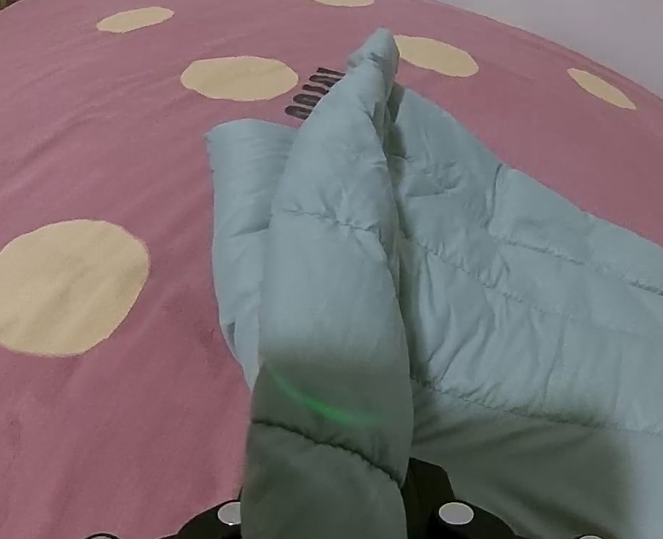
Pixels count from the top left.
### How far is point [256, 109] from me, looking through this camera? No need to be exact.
~14 in

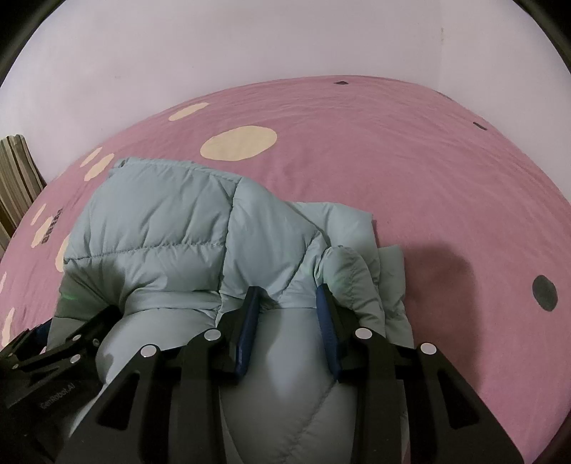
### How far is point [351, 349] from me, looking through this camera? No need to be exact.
~3 in

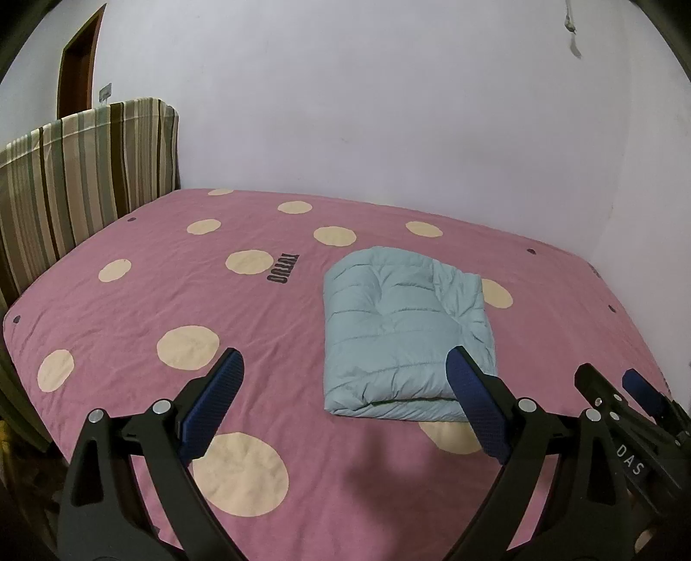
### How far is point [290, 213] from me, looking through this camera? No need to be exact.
~31 in

